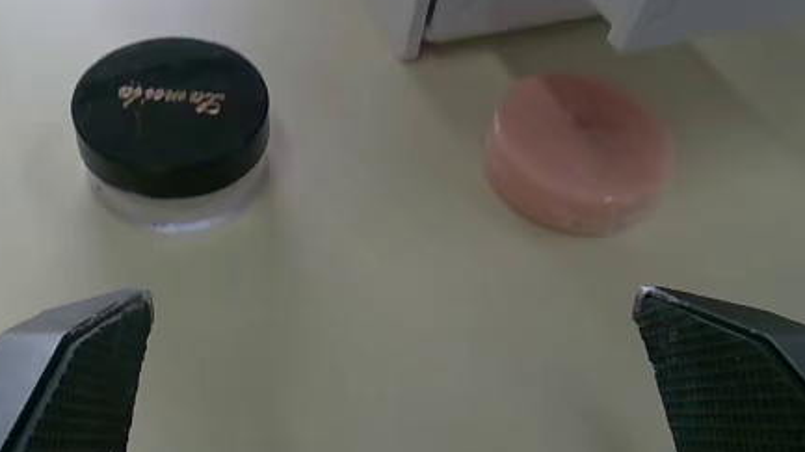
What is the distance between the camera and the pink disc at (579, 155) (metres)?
approx. 0.209 m

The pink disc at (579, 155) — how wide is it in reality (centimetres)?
approx. 5.0 cm

